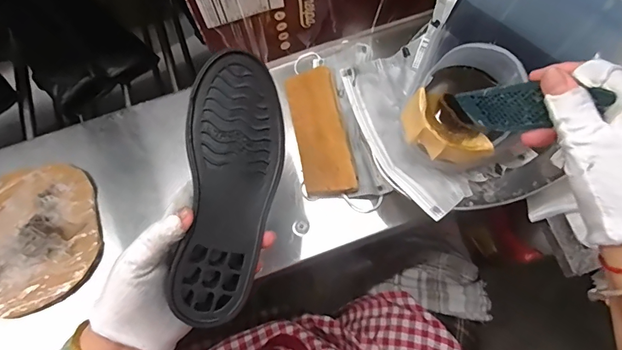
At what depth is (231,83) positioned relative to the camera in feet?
1.045

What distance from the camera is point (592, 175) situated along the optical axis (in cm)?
22.2

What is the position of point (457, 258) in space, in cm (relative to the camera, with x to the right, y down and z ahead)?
(19.7, 11.2, 53.5)

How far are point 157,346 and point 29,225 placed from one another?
22.9 centimetres

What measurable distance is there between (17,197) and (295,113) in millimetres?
319

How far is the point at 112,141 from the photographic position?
0.473 meters

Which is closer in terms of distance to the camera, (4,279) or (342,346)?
(4,279)

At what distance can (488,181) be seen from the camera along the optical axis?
37.8 cm

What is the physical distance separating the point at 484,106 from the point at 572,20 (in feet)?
0.267

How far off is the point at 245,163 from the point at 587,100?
0.775 ft

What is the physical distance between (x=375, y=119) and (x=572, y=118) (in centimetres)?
18.3

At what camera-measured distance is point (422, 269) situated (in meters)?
0.523

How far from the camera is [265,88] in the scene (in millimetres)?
327

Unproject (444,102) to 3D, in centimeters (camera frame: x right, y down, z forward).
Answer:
(11.9, -6.5, 35.2)

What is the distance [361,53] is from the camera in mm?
432

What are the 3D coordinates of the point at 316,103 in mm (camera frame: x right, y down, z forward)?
(6, -81, 452)

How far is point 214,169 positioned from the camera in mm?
308

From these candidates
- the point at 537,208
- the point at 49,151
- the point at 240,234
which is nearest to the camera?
the point at 240,234

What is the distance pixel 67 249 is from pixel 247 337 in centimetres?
22.3

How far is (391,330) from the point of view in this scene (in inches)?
19.55

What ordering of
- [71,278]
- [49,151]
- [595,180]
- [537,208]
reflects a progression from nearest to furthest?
[595,180], [537,208], [71,278], [49,151]

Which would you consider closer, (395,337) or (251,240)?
(251,240)

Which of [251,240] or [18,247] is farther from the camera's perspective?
[18,247]
